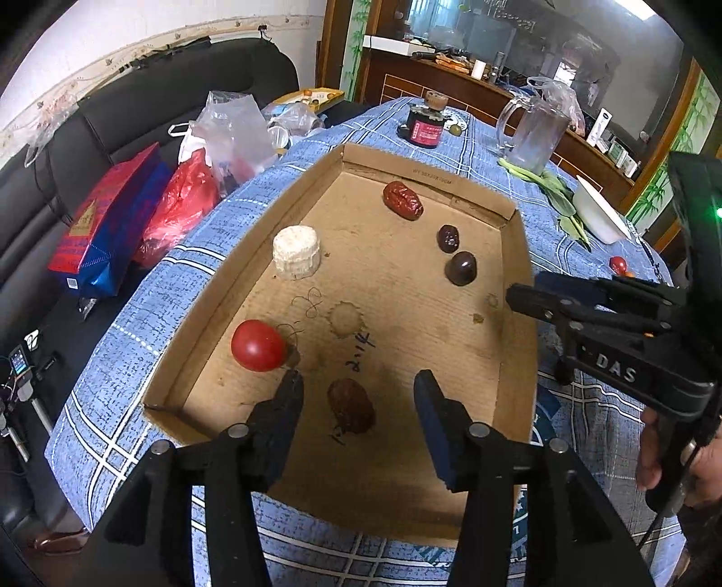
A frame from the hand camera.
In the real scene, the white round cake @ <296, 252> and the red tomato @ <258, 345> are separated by 0.067 meters, point to point.
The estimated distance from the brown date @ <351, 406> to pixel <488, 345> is 0.118 meters.
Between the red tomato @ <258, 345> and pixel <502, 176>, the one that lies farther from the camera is pixel <502, 176>.
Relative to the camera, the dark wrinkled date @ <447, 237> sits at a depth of 0.228 meters.
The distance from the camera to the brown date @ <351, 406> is 0.140 meters.
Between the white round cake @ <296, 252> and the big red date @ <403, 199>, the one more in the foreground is the white round cake.
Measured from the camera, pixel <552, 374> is 0.190 meters away.
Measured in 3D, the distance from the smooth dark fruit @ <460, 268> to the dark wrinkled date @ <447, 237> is 0.037 meters.
